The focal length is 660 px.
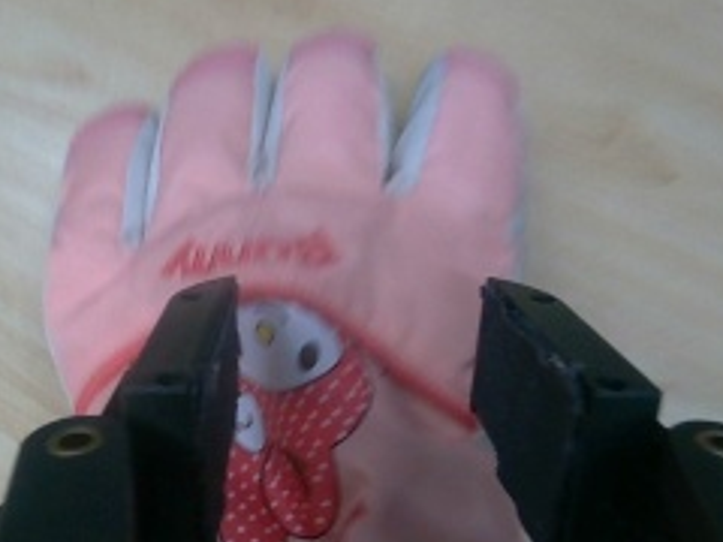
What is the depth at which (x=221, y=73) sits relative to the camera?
16.1 cm

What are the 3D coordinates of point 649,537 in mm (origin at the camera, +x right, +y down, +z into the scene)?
(31, 29, 72)

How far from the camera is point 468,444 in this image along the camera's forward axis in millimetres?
108

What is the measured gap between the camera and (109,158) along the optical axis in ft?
0.492

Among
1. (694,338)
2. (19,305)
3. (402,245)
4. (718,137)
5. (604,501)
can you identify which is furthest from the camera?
(718,137)

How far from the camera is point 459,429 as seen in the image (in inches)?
4.36

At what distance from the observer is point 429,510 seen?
10.4cm

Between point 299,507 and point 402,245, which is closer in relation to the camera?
point 299,507

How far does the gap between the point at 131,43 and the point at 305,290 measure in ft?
0.419

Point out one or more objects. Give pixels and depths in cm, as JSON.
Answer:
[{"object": "pink glove", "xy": [305, 317], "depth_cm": 11.2}]

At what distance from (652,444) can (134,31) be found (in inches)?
7.45

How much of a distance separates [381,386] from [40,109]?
13.9 cm

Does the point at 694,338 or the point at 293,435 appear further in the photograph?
the point at 694,338

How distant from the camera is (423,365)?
117mm

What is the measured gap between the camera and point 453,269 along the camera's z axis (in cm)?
12.8

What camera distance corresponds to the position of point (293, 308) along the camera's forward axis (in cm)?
11.3

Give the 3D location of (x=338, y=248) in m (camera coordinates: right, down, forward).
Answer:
(-0.004, -0.004, 0.121)
